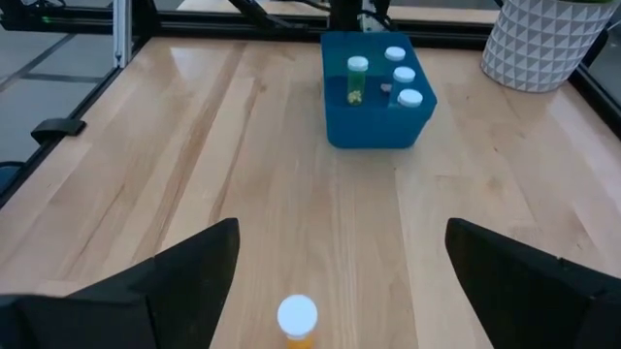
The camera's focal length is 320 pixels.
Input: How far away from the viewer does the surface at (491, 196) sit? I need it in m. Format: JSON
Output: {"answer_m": 0.342}
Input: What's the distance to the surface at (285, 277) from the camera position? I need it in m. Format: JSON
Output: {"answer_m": 0.279}
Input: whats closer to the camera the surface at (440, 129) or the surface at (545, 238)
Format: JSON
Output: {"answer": "surface at (545, 238)"}
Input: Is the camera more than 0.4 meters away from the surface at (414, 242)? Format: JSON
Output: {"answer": false}
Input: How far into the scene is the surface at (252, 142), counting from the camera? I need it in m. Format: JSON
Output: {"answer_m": 0.395}
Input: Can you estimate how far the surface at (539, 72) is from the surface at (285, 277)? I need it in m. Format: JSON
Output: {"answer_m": 0.455}
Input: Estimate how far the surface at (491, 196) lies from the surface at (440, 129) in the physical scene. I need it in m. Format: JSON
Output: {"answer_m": 0.115}
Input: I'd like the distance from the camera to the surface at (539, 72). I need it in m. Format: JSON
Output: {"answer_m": 0.446}
